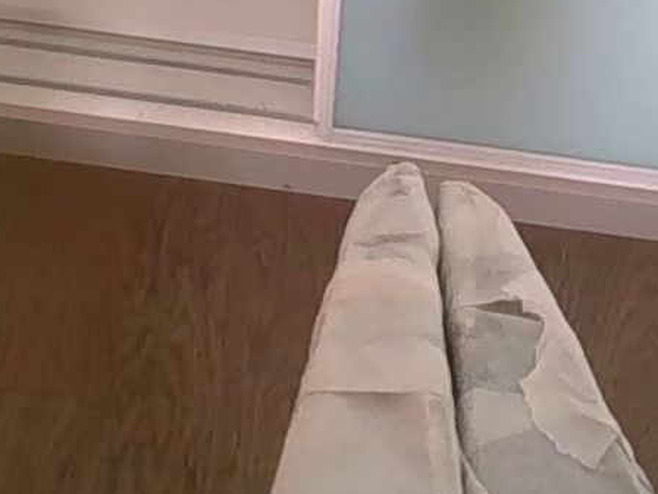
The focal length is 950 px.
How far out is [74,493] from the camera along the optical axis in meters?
0.75

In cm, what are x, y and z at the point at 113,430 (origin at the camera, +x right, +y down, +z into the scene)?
(-17.6, 15.0, 77.4)

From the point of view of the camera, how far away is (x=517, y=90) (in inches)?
29.51

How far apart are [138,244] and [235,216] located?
91 millimetres

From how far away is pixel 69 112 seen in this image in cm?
82.8

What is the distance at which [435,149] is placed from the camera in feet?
2.70

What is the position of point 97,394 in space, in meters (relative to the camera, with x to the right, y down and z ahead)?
(-0.193, 0.123, 0.787)

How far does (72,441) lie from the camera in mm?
766

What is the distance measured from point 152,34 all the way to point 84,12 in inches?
2.66

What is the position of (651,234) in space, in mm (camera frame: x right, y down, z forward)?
(305, -11, 892)

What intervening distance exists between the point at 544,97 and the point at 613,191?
136mm

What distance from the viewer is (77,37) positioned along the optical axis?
2.841ft

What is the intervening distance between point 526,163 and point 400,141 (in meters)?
0.11

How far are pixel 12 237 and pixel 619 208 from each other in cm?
54.9

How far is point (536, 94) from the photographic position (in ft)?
2.46

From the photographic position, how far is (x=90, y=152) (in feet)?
2.88

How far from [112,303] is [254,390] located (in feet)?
0.49

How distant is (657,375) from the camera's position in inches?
32.90
